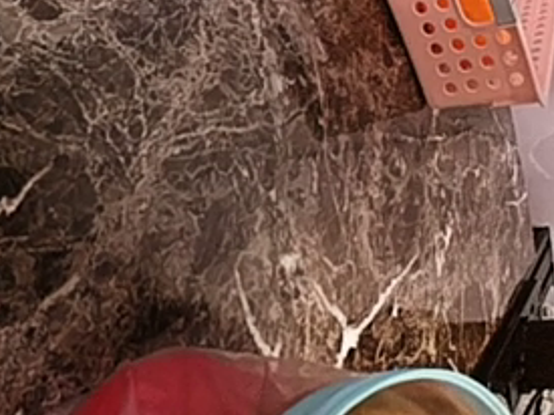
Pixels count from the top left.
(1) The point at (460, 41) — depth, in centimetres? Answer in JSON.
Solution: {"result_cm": 41.9}
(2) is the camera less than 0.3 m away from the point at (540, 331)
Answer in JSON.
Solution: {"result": false}
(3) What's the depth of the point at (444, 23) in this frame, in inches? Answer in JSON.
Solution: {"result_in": 16.4}
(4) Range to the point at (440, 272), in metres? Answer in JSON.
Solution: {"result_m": 0.458}
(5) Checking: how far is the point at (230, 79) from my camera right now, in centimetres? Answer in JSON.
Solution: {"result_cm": 28.3}
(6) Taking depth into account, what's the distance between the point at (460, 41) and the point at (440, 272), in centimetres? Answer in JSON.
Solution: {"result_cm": 15.2}
